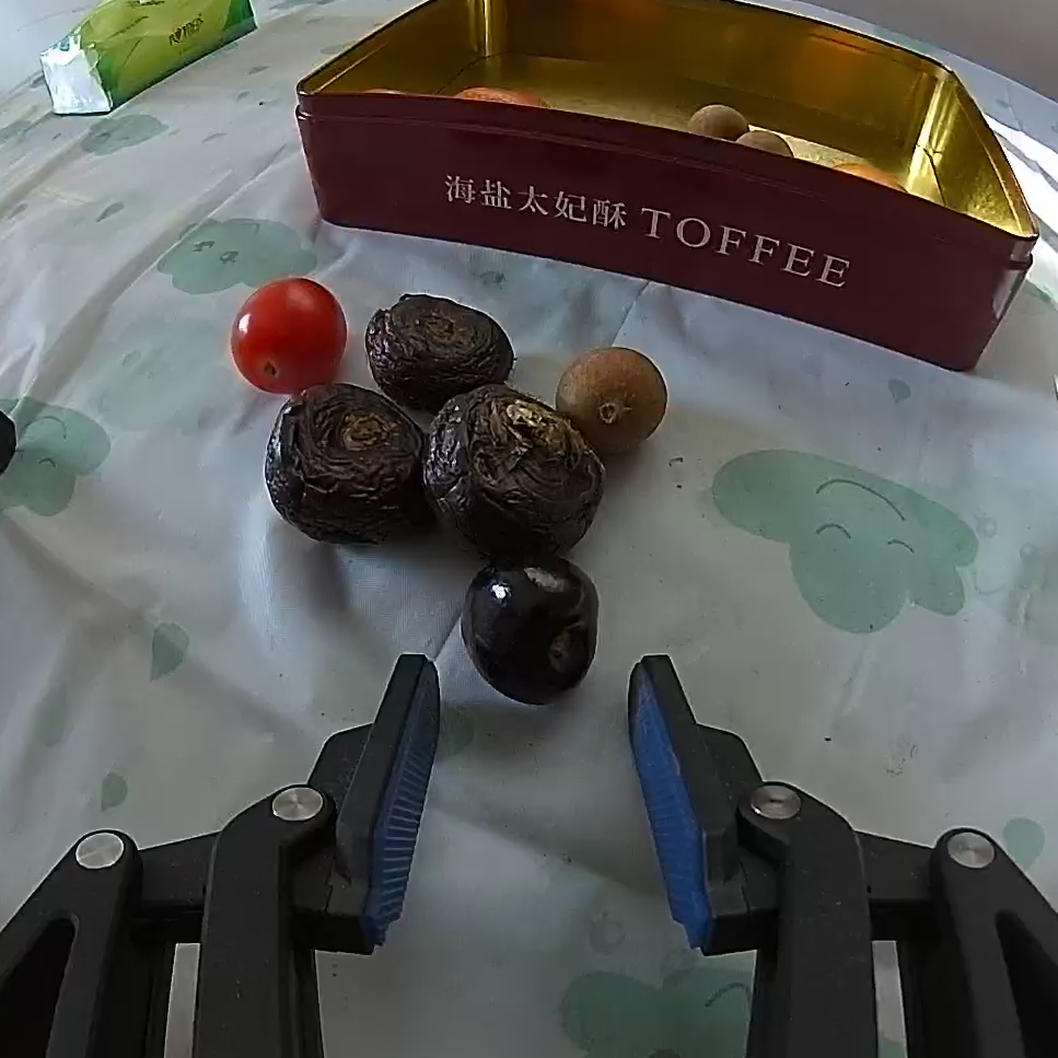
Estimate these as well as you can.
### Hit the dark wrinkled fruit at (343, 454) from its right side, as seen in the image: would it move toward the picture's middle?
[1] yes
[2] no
2

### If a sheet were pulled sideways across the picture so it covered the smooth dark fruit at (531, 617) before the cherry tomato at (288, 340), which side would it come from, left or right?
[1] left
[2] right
2

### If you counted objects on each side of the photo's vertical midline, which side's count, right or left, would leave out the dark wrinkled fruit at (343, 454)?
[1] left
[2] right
2

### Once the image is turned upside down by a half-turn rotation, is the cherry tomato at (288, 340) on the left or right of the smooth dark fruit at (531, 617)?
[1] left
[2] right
2

